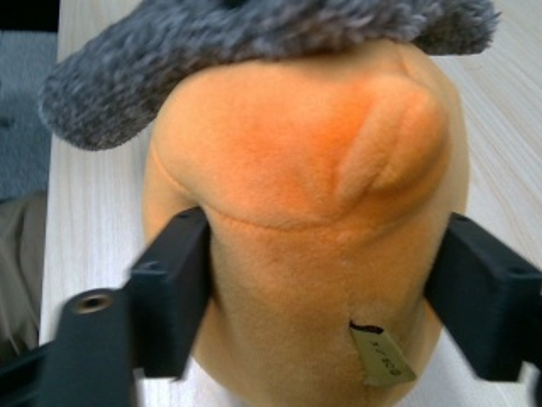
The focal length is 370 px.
Which is nearer to us in this shot, the spot at <490, 60> or the spot at <283, 94>? Answer in JSON. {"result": "spot at <283, 94>"}
Estimate the camera's range to the spot at <185, 148>. [inches] Answer in JSON. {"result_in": 3.0}
For this photo, is the spot at <110, 60> or the spot at <395, 341> closer to the camera? Answer in JSON. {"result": "spot at <395, 341>"}
I want the one farther from the camera, the spot at <473, 211> or the spot at <197, 262>. Answer in JSON. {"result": "spot at <473, 211>"}
Please determine how far apart the spot at <110, 60> and the spot at <473, 211> are. [inches] Answer in JSON. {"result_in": 8.3}
